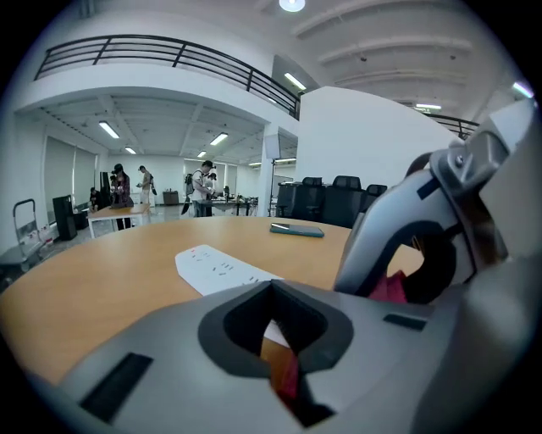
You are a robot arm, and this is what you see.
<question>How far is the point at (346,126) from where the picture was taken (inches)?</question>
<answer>Its depth is about 92.7 in.</answer>
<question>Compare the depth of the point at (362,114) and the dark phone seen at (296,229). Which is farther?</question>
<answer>The point at (362,114) sits farther back.</answer>
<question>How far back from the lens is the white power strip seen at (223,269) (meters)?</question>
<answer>Estimated at 0.150 m.</answer>
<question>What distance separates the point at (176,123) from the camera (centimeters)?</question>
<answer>Looks like 256.6 cm.</answer>
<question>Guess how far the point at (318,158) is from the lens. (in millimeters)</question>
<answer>It's 2924 mm away.</answer>
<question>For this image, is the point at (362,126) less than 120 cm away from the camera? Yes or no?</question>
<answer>no</answer>
